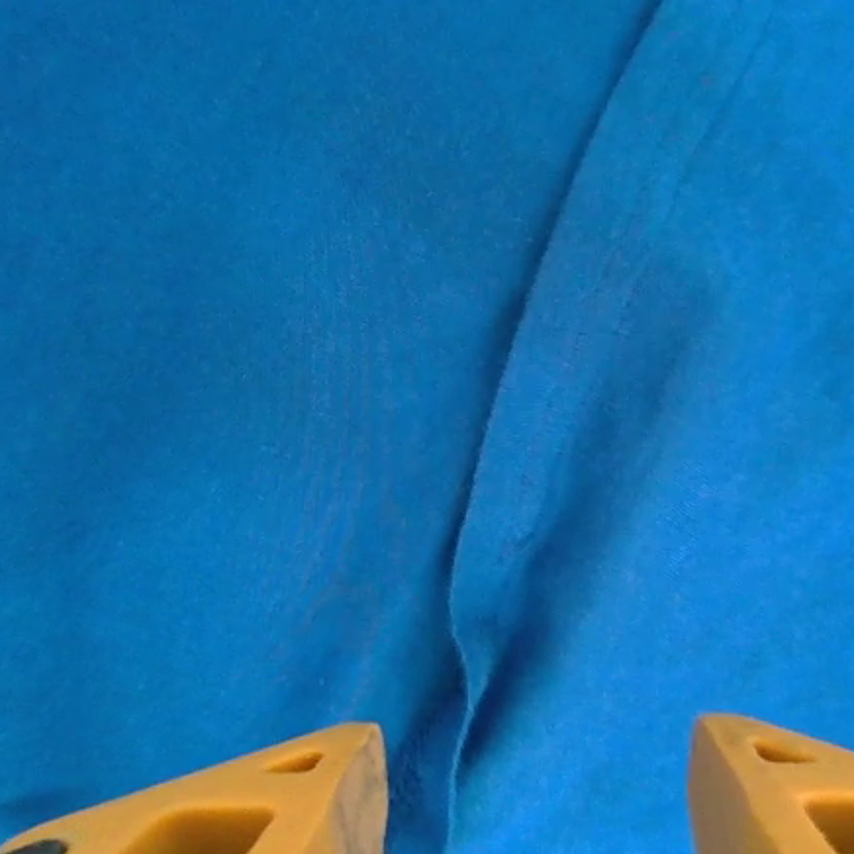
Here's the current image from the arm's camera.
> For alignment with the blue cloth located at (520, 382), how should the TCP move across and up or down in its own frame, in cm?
left: 0.3 and up: 2.9
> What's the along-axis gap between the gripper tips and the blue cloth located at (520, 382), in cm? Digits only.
5.6
